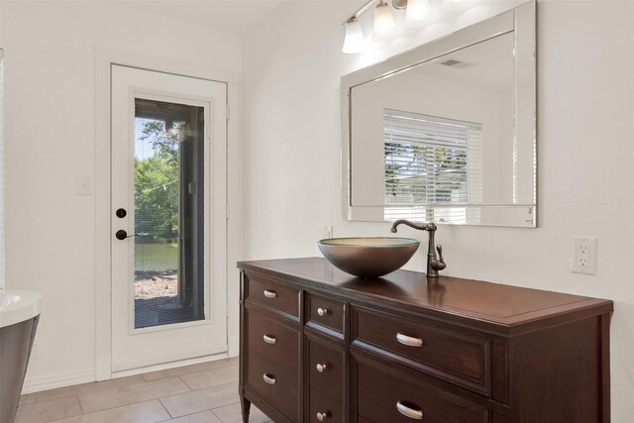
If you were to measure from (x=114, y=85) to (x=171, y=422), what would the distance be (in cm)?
216

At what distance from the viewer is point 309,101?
2.79 meters

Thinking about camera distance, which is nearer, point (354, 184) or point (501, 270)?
point (501, 270)

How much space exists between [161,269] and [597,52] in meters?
2.89

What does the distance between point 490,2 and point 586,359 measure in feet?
4.12

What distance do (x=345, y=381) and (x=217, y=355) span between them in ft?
6.96

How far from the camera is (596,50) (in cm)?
140

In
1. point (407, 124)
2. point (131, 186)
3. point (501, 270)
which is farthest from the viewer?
point (131, 186)

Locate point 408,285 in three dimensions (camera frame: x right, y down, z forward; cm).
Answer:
(33, 27, 165)

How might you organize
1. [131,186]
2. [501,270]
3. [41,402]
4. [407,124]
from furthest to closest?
[131,186] → [41,402] → [407,124] → [501,270]

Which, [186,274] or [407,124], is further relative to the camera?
[186,274]

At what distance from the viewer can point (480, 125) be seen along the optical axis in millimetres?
1764

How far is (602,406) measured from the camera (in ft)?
4.37

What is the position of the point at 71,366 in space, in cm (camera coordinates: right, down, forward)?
(-157, 99, 295)

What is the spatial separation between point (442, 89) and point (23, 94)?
249 cm

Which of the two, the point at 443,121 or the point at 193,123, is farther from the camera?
the point at 193,123

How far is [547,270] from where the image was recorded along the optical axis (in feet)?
5.02

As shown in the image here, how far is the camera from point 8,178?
277 cm

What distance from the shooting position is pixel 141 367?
321 cm

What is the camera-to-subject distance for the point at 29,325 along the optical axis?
6.18ft

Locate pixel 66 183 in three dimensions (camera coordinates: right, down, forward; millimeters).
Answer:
(-1592, -177, 2934)

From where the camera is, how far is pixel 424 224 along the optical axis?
74.0 inches

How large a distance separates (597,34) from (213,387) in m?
2.69
